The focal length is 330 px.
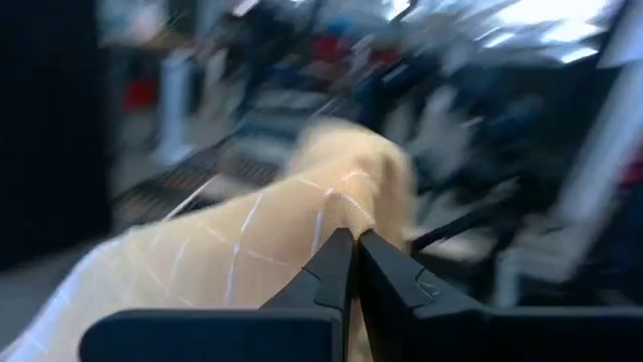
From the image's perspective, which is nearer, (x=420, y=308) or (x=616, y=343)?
(x=616, y=343)

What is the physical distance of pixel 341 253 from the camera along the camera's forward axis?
8.4cm

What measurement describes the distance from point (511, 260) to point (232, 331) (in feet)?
2.780

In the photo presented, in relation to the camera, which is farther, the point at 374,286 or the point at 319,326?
the point at 374,286

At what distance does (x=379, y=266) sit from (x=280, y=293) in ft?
0.082

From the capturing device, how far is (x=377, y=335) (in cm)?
7.9

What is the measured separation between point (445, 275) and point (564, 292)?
31.5 centimetres

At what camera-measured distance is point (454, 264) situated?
0.820 metres

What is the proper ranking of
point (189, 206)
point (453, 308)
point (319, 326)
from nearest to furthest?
point (319, 326)
point (453, 308)
point (189, 206)

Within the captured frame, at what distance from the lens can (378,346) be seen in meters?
0.079

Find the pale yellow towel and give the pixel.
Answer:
(337, 217)

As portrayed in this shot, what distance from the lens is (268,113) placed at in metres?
1.268

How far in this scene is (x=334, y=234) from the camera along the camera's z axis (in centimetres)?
9.9

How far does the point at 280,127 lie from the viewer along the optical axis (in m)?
1.163

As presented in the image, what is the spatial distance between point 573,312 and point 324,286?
42 mm

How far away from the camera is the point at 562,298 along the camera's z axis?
2.583 feet

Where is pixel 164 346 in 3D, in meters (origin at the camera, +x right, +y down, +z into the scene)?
(-0.018, 0.018, 0.036)

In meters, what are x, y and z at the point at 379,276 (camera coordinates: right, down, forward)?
(0.013, 0.021, 0.076)
